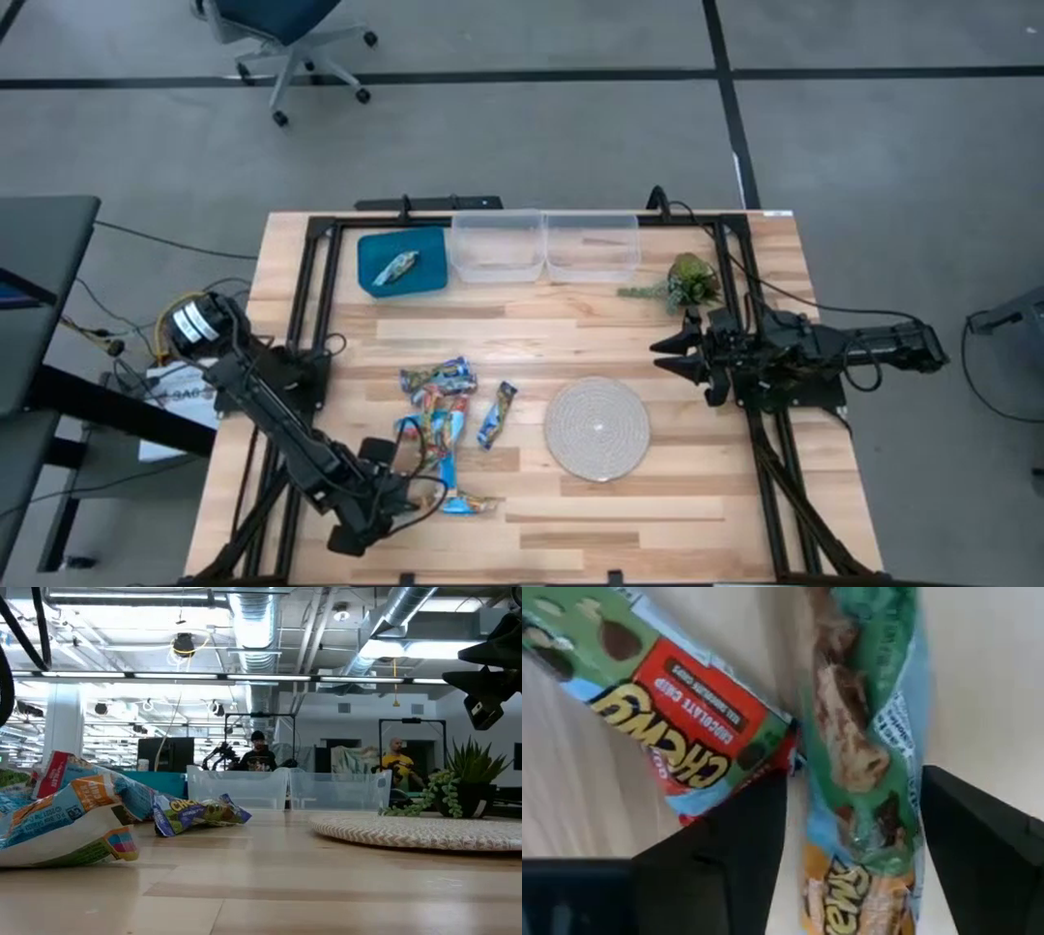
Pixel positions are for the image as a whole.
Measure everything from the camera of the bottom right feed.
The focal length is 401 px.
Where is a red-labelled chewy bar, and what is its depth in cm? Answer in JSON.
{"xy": [656, 693], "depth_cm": 9.2}
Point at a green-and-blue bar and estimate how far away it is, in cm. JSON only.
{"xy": [862, 738], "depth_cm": 8.9}
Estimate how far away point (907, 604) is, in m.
0.09
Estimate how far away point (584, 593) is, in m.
0.09
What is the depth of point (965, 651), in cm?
11.2
